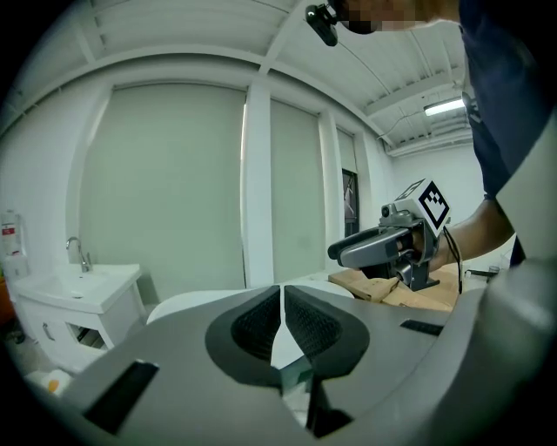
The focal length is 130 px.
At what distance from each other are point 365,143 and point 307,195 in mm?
1518

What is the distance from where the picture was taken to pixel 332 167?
138.7 cm

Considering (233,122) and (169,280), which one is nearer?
(169,280)

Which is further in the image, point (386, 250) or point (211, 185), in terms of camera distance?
point (211, 185)

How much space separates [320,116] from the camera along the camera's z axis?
4.631 ft

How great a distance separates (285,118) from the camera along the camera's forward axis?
4.059ft

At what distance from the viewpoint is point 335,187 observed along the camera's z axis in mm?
1378

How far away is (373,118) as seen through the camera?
151.7cm

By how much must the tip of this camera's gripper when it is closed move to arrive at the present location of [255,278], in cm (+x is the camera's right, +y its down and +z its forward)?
(-20.0, 39.1, 88.1)

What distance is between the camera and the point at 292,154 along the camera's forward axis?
4.238 feet

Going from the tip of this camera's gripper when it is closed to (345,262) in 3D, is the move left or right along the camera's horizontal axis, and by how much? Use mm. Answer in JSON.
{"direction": "right", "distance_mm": 79}

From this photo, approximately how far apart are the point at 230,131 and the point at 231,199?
63.7 cm

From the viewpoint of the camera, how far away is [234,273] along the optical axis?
1.057m

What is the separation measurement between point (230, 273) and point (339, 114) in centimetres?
231.8

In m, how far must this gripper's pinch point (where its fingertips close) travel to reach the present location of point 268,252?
0.949

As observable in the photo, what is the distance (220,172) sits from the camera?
988 mm

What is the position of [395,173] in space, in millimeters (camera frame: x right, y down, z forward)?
(2659, -1122, 2332)

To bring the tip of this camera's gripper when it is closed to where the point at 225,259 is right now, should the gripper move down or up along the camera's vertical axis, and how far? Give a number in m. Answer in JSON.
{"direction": "down", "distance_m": 0.250}

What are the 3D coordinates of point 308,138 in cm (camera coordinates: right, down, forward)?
(34.3, -99.2, 138.5)

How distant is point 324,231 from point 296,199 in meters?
0.532

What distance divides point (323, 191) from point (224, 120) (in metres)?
1.268

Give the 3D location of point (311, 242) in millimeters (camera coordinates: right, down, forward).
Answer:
(350, 222, 1424)

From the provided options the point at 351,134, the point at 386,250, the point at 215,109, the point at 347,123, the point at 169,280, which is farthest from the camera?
the point at 351,134

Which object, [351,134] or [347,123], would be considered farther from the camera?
[351,134]

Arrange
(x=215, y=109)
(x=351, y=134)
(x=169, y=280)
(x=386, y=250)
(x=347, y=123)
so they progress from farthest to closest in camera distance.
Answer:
(x=351, y=134) > (x=347, y=123) > (x=215, y=109) > (x=169, y=280) > (x=386, y=250)

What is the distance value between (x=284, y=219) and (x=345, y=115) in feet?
5.830

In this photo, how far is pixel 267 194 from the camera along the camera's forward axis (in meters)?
1.030
